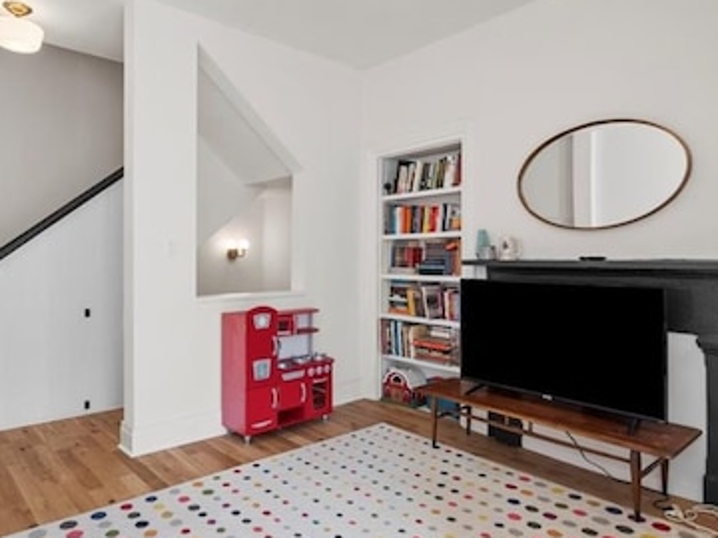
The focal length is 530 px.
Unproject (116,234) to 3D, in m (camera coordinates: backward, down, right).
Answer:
(-3.93, -0.28, -1.92)

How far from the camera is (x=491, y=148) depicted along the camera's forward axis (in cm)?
360

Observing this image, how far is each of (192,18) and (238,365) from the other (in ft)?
7.52

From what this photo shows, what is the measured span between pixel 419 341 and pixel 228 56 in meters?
2.53

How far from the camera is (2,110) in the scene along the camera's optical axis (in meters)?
4.23

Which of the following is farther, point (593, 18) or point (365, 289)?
point (365, 289)

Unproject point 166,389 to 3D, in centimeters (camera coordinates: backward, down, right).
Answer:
(-322, 76, -123)

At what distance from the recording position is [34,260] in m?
3.52

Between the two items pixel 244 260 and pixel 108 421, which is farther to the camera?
pixel 244 260

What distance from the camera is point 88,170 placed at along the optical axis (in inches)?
188

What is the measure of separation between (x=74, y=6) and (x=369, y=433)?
3.36m

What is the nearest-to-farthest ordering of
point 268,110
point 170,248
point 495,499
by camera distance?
point 495,499, point 170,248, point 268,110

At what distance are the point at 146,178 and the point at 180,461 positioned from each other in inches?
66.9

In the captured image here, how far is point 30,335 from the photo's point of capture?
351 cm

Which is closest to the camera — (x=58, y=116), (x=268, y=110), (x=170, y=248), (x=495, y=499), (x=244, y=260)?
(x=495, y=499)

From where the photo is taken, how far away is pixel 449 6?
3.39m

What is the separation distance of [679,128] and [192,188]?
2737 mm

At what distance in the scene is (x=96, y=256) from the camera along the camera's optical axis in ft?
12.6

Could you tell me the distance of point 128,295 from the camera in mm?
3106

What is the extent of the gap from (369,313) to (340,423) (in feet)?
3.23

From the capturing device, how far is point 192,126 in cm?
328

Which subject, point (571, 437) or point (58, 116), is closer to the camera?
point (571, 437)

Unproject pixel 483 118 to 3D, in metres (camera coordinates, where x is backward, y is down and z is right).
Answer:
(-3.65, -1.02, 0.81)
